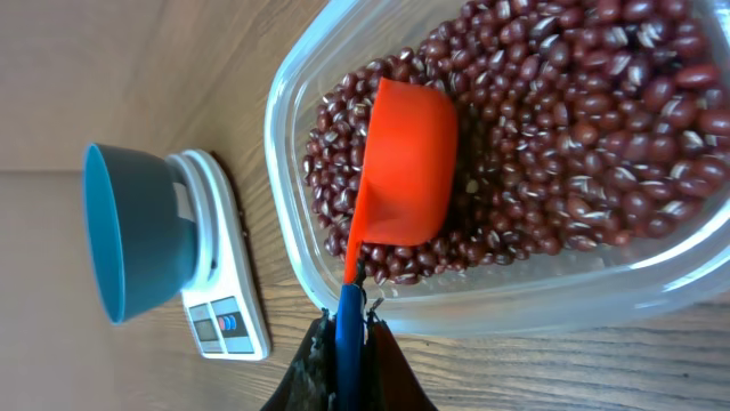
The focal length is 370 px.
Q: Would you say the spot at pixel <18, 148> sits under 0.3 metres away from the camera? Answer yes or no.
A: no
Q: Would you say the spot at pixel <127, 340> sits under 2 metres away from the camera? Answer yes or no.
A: yes
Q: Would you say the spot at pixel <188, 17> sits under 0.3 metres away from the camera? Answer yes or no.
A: no
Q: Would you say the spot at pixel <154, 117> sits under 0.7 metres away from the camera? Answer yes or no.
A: yes
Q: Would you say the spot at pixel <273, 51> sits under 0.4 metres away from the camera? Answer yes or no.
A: yes
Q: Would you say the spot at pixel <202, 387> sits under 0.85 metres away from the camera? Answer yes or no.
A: yes
